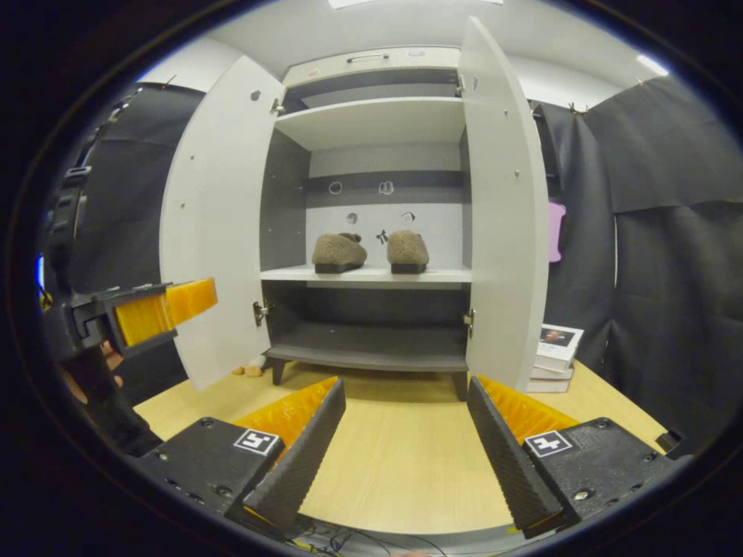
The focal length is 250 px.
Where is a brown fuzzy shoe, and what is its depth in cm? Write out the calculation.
Pixel: (406, 244)
Edge pixels: (387, 252), (427, 252)
Apparent size = 427 − 387 = 40 px
Real size ≈ 7.1 cm
Depth = focal length × real size ÷ apparent size = 250 × 7.1 ÷ 40 = 44.4 cm
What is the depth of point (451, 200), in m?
0.697
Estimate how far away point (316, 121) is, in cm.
48.0
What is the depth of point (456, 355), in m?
0.501
